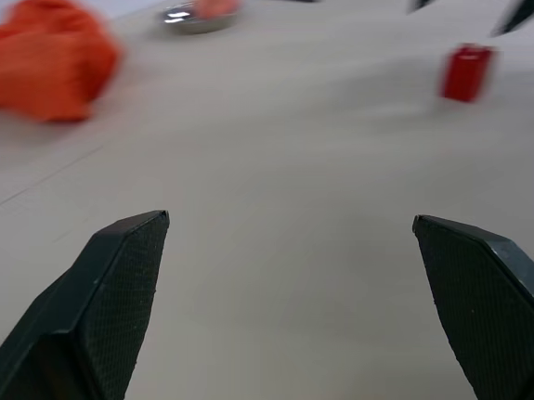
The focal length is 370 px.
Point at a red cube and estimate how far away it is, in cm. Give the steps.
Position in the image: (467, 70)
Edge pixels: (460, 100), (475, 45)
Size in pixels = √((475 - 460)² + (100 - 45)²) = 57 px
True size ≈ 4.7 cm
Distance from the camera = focal length · true size / size in pixels = 370 · 4.7 / 57 = 30.5 cm
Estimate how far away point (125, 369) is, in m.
0.07
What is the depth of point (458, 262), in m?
0.08
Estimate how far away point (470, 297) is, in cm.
7.5
